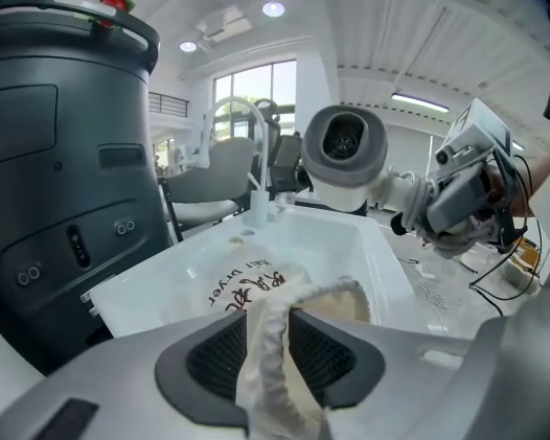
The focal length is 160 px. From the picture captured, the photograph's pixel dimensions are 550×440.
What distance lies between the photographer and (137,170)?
0.303 meters

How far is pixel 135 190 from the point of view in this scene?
30.2 cm

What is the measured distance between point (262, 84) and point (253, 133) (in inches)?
201.82

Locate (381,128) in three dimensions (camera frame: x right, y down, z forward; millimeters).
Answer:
(77, -67, 95)

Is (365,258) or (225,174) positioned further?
(225,174)

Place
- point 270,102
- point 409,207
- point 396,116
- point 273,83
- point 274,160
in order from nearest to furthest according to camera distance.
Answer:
1. point 409,207
2. point 270,102
3. point 274,160
4. point 396,116
5. point 273,83

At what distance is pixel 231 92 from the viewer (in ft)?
15.767

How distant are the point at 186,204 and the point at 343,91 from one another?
4349 mm

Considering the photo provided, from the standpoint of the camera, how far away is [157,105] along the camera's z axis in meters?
4.063

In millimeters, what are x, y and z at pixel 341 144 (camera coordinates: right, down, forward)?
(51, -59, 113)

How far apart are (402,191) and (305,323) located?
146 mm

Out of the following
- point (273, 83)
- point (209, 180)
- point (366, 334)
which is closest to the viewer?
point (366, 334)

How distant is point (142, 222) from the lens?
33.0 centimetres

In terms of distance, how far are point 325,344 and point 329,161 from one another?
0.116m

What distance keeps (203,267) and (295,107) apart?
206.58 inches

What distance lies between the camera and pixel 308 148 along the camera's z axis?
0.114 meters

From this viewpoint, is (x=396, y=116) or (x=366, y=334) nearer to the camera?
(x=366, y=334)

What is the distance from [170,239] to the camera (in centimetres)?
47.3

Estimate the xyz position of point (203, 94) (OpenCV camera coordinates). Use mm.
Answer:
(-2664, -4856, 4879)

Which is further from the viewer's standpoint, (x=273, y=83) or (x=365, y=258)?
(x=273, y=83)

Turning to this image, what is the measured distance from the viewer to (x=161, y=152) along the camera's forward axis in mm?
4772

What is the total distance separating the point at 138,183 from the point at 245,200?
0.778m

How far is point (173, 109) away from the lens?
4.647m
